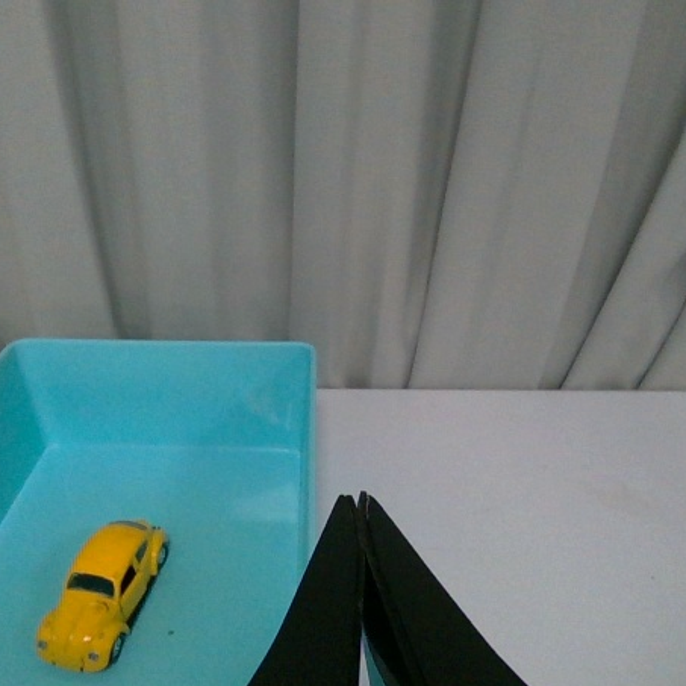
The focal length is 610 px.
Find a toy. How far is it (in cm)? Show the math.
Location: (81, 636)
Opposite edges: (66, 667), (140, 520)
Span in pixels = √((140 - 66)² + (667 - 520)²) = 165 px
Actual span ≈ 9.7 cm
Depth = focal length × actual span / span in pixels = 610 × 9.7 / 165 = 35.9 cm
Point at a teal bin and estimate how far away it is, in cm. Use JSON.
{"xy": [81, 435], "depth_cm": 52.9}
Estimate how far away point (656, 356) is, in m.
0.58
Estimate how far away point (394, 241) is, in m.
0.51
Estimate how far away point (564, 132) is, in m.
0.45
